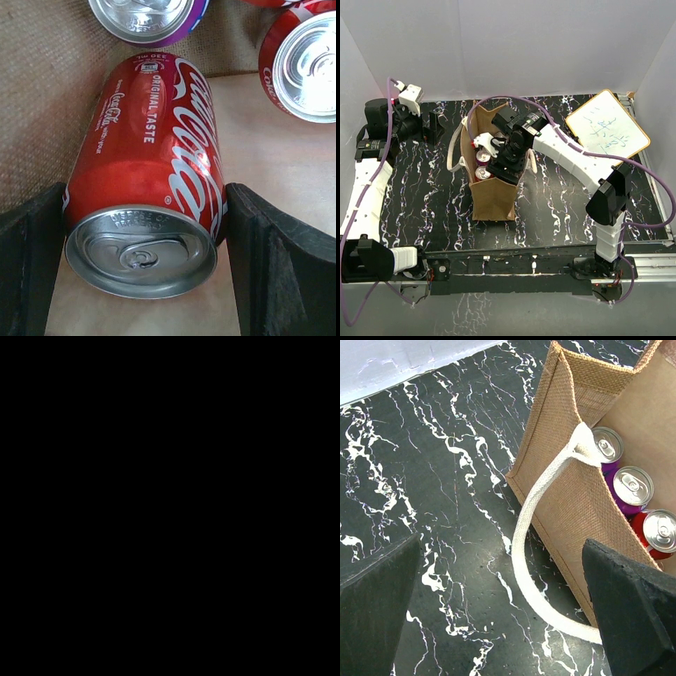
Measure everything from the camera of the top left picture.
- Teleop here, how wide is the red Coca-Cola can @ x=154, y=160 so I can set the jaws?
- 5.6 centimetres
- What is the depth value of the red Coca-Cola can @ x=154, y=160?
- 11.5 centimetres
